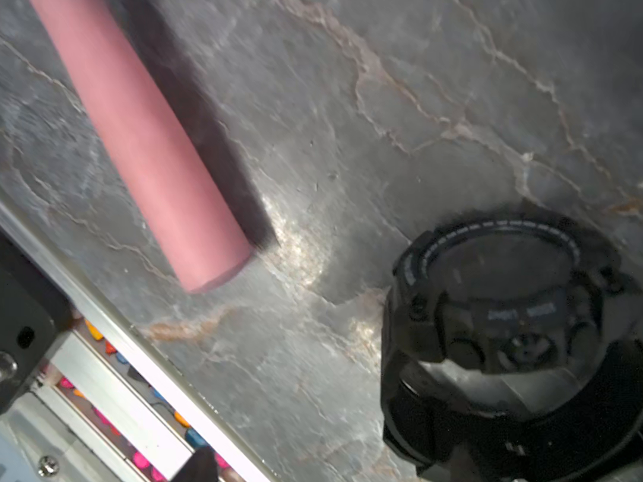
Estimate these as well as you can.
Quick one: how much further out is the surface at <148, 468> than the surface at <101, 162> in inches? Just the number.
1.2

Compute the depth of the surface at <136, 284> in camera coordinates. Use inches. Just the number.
6.3

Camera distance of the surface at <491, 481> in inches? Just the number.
3.2

